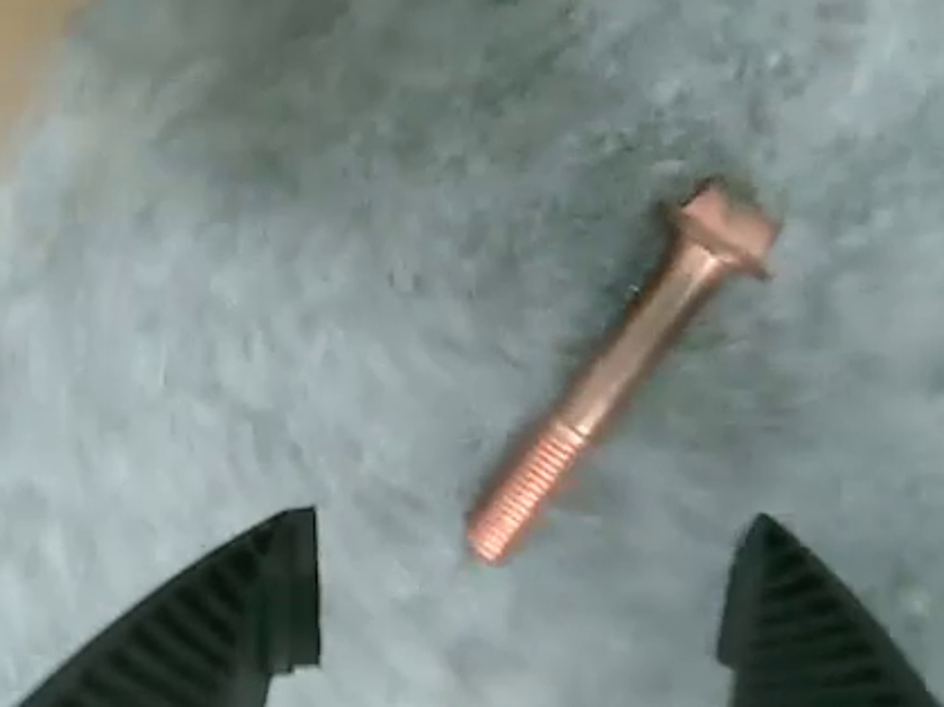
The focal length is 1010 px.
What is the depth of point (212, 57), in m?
0.177
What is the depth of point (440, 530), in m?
0.187
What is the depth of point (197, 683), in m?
0.100
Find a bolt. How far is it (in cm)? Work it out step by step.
Position in the image: (625, 370)
Edges: (476, 502), (749, 205)
Size in the image = √((749 − 476)² + (502 − 205)²) = 403 px
True size ≈ 6.9 cm
Depth = focal length × true size / size in the image = 1010 × 6.9 / 403 = 17.3 cm
